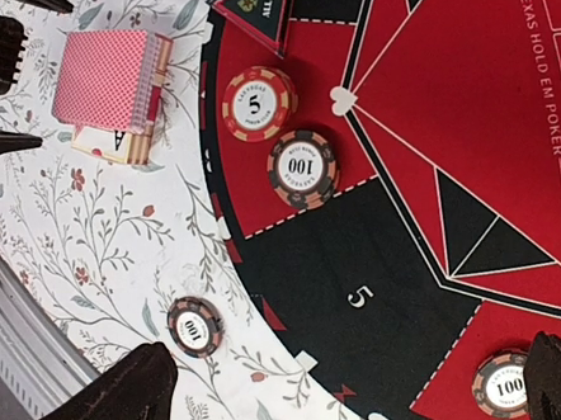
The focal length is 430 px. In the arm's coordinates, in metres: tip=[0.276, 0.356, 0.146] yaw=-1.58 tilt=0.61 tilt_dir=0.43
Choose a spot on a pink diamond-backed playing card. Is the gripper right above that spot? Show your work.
Pink diamond-backed playing card: at (107, 67)
Where the gripper would land: (419, 270)
Gap right in the picture: about -0.188 m
Gap up in the picture: about 0.124 m
Picture right, in the arm's axes = (cos(yaw), sin(yaw)) = (cos(-1.58), sin(-1.58)) = (-0.009, -1.000)
Picture up, in the arm's axes = (-sin(yaw), cos(yaw)) = (1.000, -0.009)
Move = gap right * picture right + gap up * picture up = -0.188 * (-0.009, -1.000) + 0.124 * (1.000, -0.009) = (0.126, 0.187) m
Target = tip + move = (0.276, 0.356) + (0.126, 0.187) = (0.402, 0.543) m
Length of the move = sqrt(0.126^2 + 0.187^2) = 0.225 m
Lined up (within 0.02 m)? 0.225 >= 0.02, so no
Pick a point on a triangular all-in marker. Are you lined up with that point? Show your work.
Triangular all-in marker: at (257, 1)
Where the gripper would land: (419, 270)
Gap right in the picture: about -0.091 m
Gap up in the picture: about 0.160 m
Picture right, in the arm's axes = (cos(yaw), sin(yaw)) = (cos(-1.58), sin(-1.58)) = (-0.009, -1.000)
Picture up, in the arm's axes = (-sin(yaw), cos(yaw)) = (1.000, -0.009)
Move = gap right * picture right + gap up * picture up = -0.091 * (-0.009, -1.000) + 0.160 * (1.000, -0.009) = (0.161, 0.090) m
Target = tip + move = (0.276, 0.356) + (0.161, 0.090) = (0.437, 0.446) m
Length of the move = sqrt(0.161^2 + 0.090^2) = 0.184 m
Lined up (within 0.02 m)? 0.184 >= 0.02, so no
